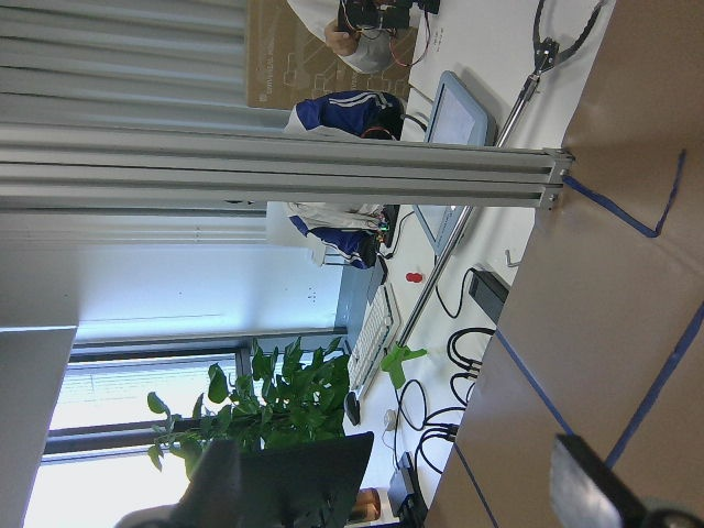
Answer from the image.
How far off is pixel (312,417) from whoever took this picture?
294.7 cm
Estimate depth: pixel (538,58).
71.3 cm
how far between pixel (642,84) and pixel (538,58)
26.2 cm
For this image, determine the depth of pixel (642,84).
47.9 cm
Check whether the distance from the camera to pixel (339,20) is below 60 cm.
Nope
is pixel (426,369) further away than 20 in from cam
Yep
